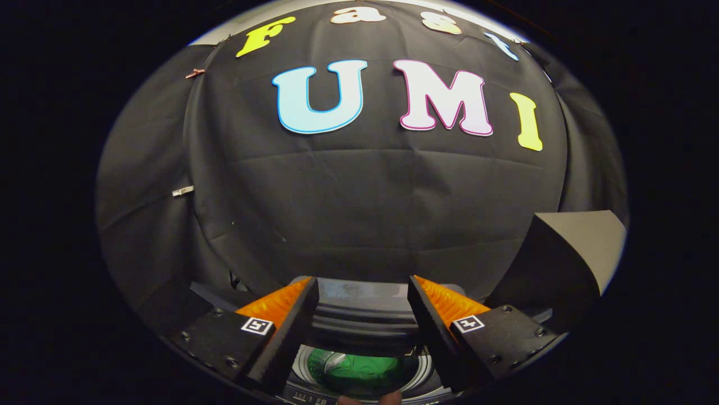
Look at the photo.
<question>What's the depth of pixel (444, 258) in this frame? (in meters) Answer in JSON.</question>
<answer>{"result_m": 0.491}</answer>
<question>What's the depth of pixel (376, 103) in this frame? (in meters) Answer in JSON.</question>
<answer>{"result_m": 0.355}</answer>
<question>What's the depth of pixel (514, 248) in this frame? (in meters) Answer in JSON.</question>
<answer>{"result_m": 0.481}</answer>
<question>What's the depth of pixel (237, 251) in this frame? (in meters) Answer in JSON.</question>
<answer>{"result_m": 0.537}</answer>
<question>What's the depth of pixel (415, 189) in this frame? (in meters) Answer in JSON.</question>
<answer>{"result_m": 0.429}</answer>
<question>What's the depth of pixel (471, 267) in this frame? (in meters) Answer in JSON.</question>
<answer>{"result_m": 0.506}</answer>
